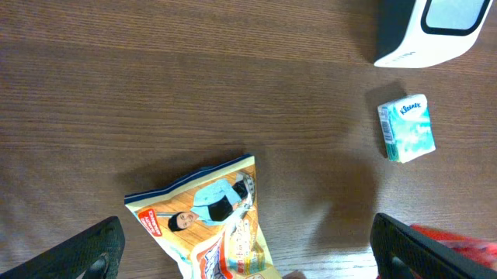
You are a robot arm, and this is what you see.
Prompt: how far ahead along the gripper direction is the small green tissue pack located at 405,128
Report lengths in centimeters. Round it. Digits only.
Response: 21

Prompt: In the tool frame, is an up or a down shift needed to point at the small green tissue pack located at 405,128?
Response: down

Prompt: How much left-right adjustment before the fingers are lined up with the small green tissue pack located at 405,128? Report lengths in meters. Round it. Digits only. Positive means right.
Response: 0.19

